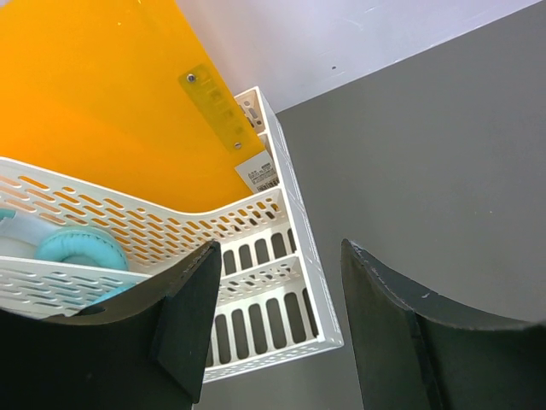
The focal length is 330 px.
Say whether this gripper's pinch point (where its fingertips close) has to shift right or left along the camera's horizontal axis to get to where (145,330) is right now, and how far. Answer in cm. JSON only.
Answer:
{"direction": "left", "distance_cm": 2.9}

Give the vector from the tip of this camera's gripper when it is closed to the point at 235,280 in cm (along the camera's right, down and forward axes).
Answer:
(-4.5, 6.0, 20.3)

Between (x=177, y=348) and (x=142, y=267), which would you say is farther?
(x=142, y=267)

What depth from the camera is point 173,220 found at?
0.38m

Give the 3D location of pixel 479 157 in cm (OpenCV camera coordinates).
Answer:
(23.9, -5.6, 38.9)

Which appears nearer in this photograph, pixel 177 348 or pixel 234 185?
pixel 177 348

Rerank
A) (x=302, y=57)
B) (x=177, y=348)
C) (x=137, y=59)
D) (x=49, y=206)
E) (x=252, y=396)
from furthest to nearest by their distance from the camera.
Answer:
(x=302, y=57) → (x=252, y=396) → (x=49, y=206) → (x=137, y=59) → (x=177, y=348)

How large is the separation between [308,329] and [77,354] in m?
0.35

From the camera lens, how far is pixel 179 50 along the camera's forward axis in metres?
0.29

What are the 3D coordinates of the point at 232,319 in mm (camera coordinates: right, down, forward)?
(-55, 141, 410)

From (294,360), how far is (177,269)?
30.5 cm

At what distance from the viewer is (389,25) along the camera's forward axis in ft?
1.44

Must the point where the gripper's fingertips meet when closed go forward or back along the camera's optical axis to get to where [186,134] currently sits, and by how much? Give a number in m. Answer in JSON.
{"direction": "forward", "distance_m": 0.197}

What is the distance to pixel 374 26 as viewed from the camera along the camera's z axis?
1.431ft

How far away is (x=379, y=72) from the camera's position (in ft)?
1.62

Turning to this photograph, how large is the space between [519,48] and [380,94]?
0.18 metres

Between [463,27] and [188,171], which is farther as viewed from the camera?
[463,27]

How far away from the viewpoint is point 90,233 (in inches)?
12.72

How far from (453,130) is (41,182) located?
451mm

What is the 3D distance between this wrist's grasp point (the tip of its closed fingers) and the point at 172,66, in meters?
0.23

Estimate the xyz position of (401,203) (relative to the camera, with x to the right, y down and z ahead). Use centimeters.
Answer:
(14.9, -0.2, 39.9)

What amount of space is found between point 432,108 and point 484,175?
0.12 meters

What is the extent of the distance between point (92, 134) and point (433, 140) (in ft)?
1.29

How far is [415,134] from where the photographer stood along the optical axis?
1.413 ft

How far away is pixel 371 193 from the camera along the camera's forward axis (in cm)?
41.9

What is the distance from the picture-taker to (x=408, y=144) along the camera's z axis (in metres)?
0.43

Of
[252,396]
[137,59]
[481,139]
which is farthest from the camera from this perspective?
[481,139]
